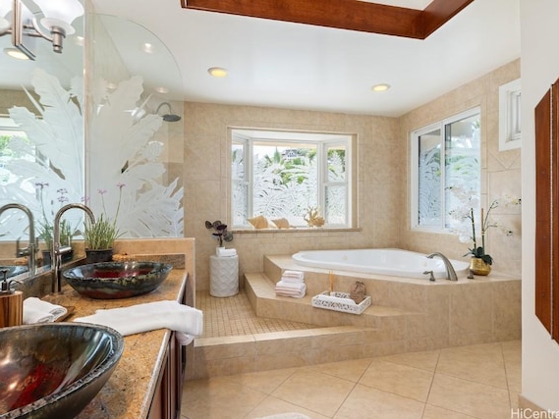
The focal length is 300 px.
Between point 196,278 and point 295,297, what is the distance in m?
1.55

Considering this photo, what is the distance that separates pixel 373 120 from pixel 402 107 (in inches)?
16.7

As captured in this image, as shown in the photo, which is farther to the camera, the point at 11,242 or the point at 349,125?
the point at 349,125

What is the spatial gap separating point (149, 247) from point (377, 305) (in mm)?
1939

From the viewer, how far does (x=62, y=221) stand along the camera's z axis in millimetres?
1658

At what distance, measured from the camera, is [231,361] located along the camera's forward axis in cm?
215

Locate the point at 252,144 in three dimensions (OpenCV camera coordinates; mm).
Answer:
(-380, -926, 4290)

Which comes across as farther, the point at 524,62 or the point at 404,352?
the point at 404,352

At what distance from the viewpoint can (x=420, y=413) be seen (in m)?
1.75

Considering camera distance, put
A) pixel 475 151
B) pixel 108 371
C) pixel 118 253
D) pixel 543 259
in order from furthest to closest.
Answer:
pixel 475 151 → pixel 118 253 → pixel 543 259 → pixel 108 371

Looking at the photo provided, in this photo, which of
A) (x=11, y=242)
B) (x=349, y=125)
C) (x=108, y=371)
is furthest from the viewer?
(x=349, y=125)

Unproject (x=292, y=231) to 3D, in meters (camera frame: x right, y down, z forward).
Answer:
(0.17, 0.29, 4.08)

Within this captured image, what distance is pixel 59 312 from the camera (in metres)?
1.02

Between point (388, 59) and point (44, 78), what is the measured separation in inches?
102

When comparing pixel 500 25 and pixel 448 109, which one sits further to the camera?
pixel 448 109

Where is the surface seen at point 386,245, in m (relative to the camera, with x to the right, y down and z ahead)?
(1.55, 0.53, 4.38)

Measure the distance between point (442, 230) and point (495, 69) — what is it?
1799mm

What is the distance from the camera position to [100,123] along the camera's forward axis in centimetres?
198

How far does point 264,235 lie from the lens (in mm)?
4006

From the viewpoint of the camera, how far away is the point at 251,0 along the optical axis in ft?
6.71

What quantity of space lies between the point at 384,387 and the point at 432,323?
806 millimetres

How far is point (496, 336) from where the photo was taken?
2643 millimetres

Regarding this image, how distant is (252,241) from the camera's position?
3.96 m
